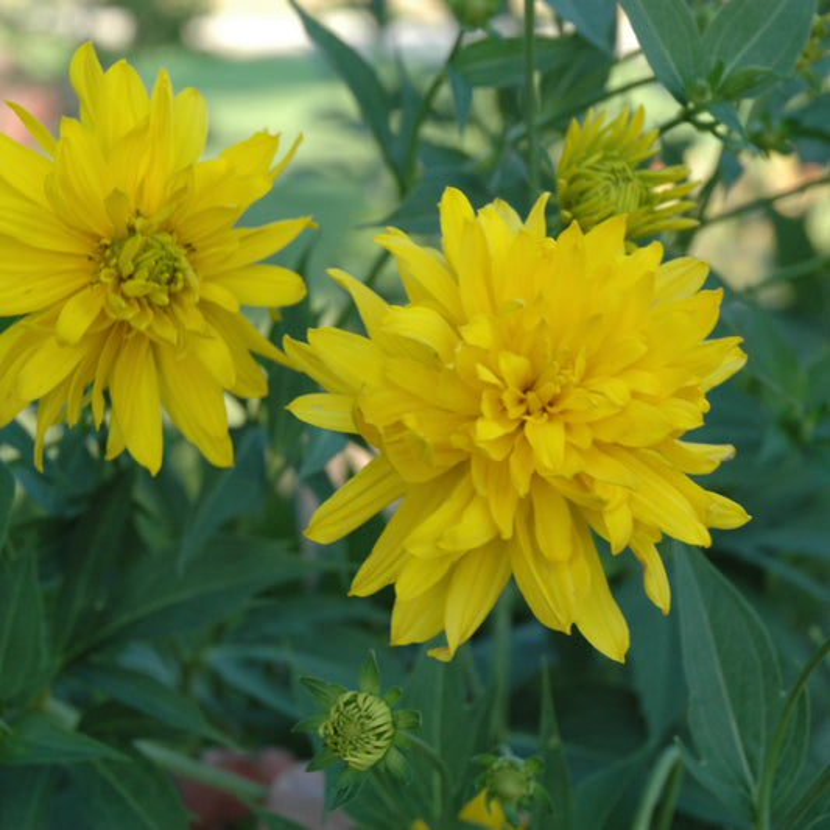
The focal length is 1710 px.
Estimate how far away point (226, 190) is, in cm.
35.1
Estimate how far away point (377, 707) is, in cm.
33.0
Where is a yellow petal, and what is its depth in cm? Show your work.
Location: (601, 609)
Edge pixels: (583, 530), (612, 659)
Span in pixels = √((612 − 583)² + (659 − 530)²) = 132 px
Actual span ≈ 2.6 cm
Depth = focal length × actual span / span in pixels = 1710 × 2.6 / 132 = 33.7 cm
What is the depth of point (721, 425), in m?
0.466
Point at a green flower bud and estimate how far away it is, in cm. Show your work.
Location: (358, 731)
Edge pixels: (352, 798), (369, 653)
Span in pixels = √((369 − 352)² + (798 − 653)²) = 146 px
Actual span ≈ 2.8 cm
Depth = focal length × actual span / span in pixels = 1710 × 2.8 / 146 = 32.8 cm
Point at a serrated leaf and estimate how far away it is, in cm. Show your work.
Location: (724, 681)
Edge pixels: (696, 550), (749, 818)
Span in pixels = √((749 − 696)² + (818 − 550)²) = 273 px
Actual span ≈ 6.1 cm
Depth = focal length × actual span / span in pixels = 1710 × 6.1 / 273 = 38.2 cm
